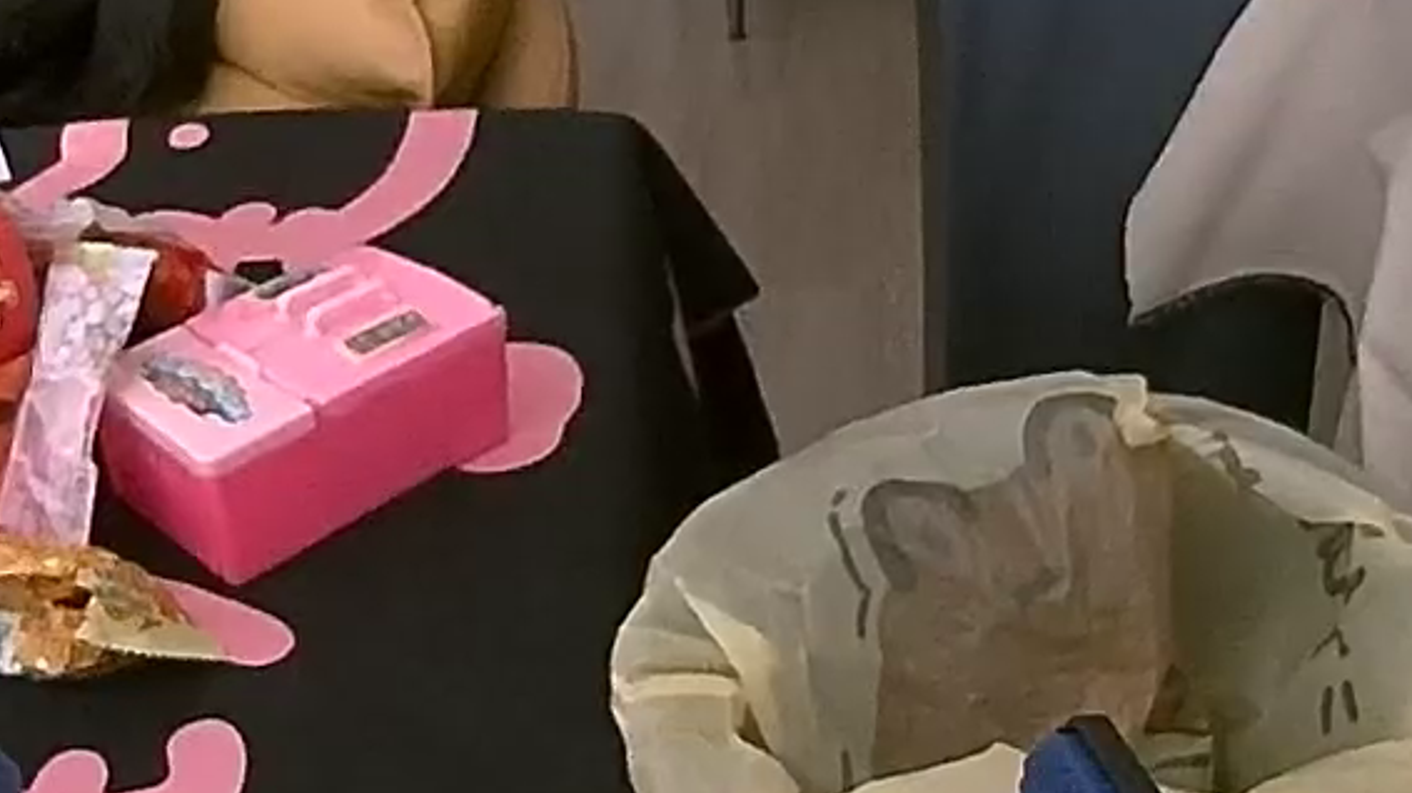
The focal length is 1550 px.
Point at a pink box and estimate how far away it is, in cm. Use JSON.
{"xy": [273, 420], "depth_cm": 42.0}
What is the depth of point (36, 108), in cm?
77.6
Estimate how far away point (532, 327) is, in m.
0.544
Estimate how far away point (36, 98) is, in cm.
79.3
